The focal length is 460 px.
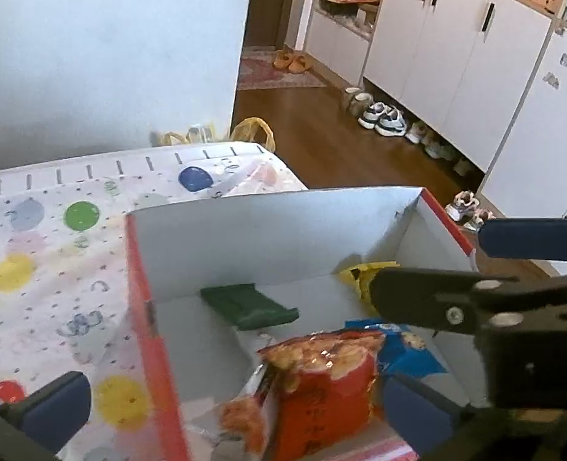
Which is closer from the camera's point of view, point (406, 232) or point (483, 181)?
point (406, 232)

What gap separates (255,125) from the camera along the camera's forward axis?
1.358 meters

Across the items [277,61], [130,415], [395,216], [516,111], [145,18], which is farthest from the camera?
[277,61]

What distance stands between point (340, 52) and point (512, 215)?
145.4 centimetres

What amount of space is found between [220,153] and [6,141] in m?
0.806

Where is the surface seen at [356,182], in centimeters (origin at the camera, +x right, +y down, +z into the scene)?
(32.4, -21.5, 200.7)

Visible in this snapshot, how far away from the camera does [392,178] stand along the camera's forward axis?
6.879 ft

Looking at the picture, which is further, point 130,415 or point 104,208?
point 104,208

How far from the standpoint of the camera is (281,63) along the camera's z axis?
2.829m

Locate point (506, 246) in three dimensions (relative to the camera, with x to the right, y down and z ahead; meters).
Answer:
(0.089, 0.005, 0.167)

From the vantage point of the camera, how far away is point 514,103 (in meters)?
1.723

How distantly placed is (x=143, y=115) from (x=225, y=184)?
0.815 m

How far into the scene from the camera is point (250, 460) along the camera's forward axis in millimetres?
279

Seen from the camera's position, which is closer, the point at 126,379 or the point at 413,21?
the point at 126,379

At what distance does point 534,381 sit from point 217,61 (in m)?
1.288

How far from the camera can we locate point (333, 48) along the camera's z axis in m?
2.711

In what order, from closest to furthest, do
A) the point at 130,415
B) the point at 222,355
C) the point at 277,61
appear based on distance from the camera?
the point at 130,415
the point at 222,355
the point at 277,61

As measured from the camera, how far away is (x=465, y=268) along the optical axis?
378 mm

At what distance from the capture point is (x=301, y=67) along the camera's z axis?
2866mm

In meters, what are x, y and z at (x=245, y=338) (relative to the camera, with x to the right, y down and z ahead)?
(-0.029, 0.084, 0.350)

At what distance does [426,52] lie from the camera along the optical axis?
2082 millimetres

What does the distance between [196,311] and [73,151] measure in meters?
0.991

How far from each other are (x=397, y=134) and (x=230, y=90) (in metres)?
1.309
